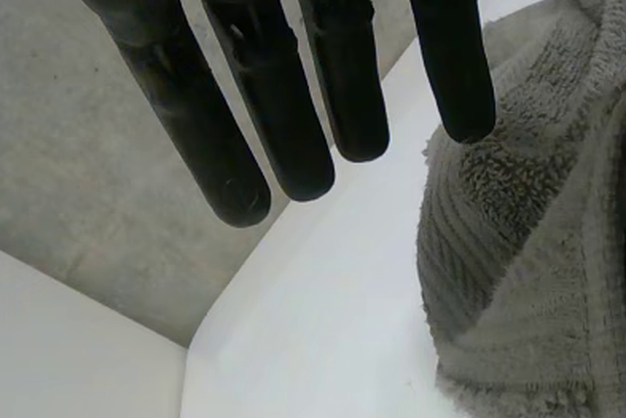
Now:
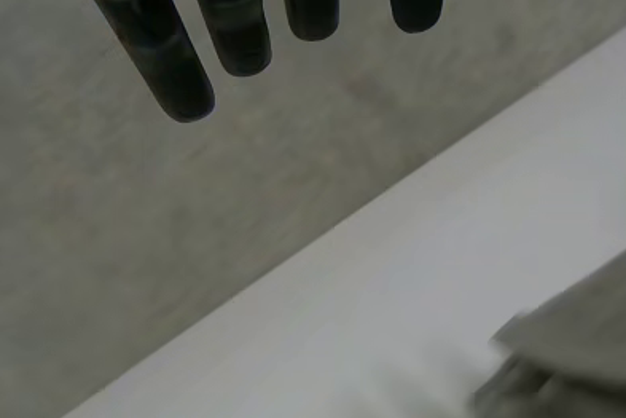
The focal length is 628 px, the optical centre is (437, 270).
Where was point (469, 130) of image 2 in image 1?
out of view
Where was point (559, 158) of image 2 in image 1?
out of view
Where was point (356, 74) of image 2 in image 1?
out of view
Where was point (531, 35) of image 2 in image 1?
out of view
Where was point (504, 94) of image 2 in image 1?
out of view
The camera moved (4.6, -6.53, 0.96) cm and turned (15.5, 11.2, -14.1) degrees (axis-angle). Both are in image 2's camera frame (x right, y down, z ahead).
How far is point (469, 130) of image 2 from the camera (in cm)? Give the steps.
Same point in image 1: out of view, so can't triangulate
Estimated depth: about 73.8 cm
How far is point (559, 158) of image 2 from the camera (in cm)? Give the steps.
Same point in image 1: out of view, so can't triangulate
Estimated depth: about 52.1 cm
